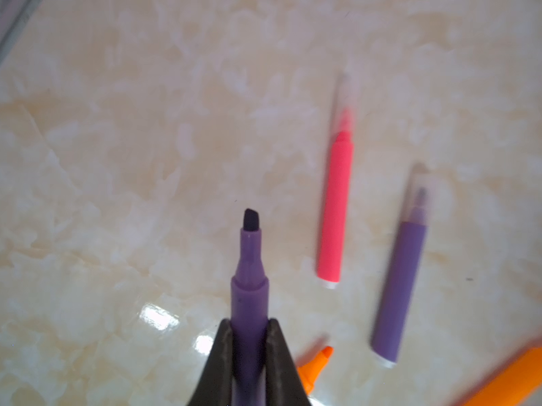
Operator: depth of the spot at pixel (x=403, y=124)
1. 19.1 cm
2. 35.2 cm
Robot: 1
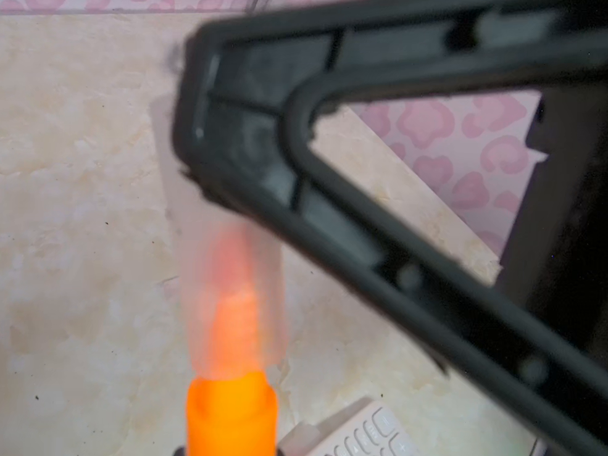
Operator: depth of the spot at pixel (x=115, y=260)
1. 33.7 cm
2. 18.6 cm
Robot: 1
